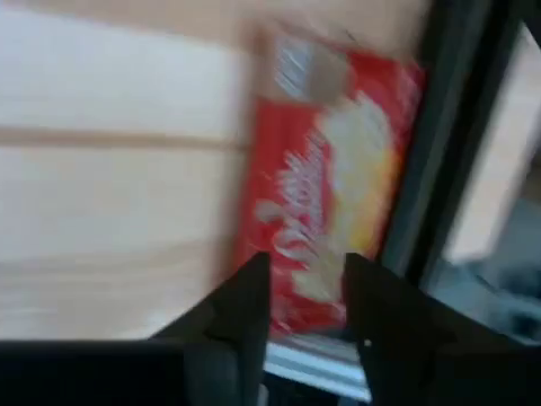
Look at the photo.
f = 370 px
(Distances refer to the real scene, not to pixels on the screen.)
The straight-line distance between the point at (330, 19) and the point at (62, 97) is 119 millimetres.
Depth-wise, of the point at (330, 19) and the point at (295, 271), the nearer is the point at (330, 19).
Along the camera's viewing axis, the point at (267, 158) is 170 millimetres out.
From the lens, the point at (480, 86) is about 216 millimetres away.
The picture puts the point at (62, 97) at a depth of 126 millimetres.
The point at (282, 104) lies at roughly 166 millimetres from the camera.
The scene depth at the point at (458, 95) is 214 millimetres.
